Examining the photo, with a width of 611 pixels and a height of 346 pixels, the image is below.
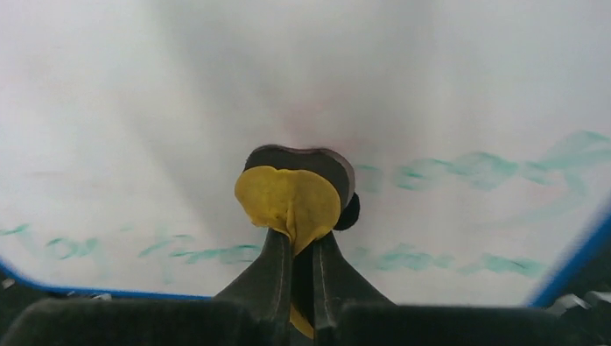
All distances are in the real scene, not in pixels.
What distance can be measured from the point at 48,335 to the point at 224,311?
0.050 ft

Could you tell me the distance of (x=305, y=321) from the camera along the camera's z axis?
0.346ft

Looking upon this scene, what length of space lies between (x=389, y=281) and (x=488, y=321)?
0.167 meters

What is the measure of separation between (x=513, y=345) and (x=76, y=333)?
38 millimetres

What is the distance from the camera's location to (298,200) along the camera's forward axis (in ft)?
0.377

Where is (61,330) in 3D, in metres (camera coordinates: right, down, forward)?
(-0.021, 0.014, 0.033)

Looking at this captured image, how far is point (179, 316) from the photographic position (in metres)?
0.034

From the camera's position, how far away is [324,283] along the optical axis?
8.8cm

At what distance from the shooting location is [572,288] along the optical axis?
0.651 ft

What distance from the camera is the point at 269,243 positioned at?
0.117 m

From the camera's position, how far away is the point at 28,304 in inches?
10.29

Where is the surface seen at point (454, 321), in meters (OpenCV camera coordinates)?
(0.013, 0.013, 0.033)

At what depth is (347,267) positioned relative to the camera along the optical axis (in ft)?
0.325

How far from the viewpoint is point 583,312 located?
20.0cm

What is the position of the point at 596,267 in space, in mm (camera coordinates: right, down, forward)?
(153, 50, 194)
